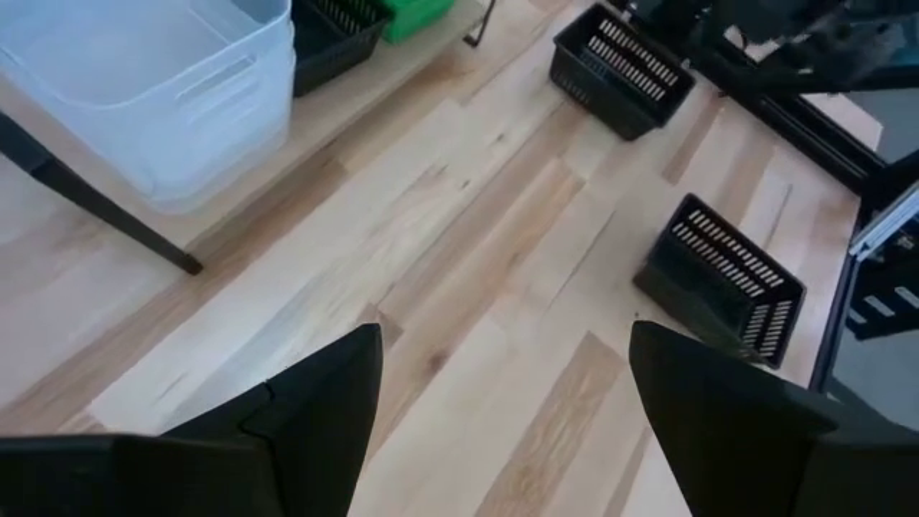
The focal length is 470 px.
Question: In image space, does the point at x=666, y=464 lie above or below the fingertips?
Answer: Below.

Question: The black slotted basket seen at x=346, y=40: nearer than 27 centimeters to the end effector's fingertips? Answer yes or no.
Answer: No.

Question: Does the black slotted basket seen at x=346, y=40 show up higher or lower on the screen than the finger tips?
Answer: Higher.

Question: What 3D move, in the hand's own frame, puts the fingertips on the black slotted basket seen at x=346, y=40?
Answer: Left 10.8 centimeters, up 9.8 centimeters, forward 32.5 centimeters.

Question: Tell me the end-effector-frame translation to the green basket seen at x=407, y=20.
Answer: Left 6.4 centimeters, up 12.1 centimeters, forward 38.4 centimeters.

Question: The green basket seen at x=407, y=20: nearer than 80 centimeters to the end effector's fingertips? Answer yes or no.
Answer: Yes.

